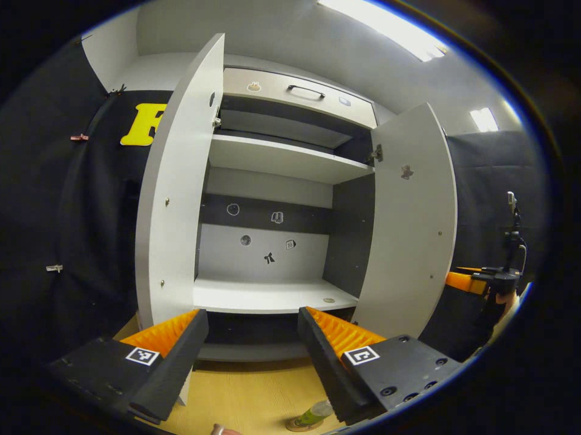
[request] Judging from the image, how far is the spot at pixel <316, 154> from the dark handle at <306, 90>? A rough figure will do.
[reply] 25 cm
[request] Measure the cabinet at <284, 157> to the spot at pixel <259, 176>, straight line. A rough figure will do.
[reply] 20 cm
[request] Can you estimate how far the spot at pixel <362, 164> is from the spot at pixel <249, 144>? A rough figure will do.
[reply] 34 cm
[request] Which has the larger depth value, the spot at pixel <249, 144> or the cabinet at <284, 157>?
[reply] the cabinet at <284, 157>
[request] camera to the dark handle at <306, 90> distance pls
A rough figure will do.
[reply] 48 cm
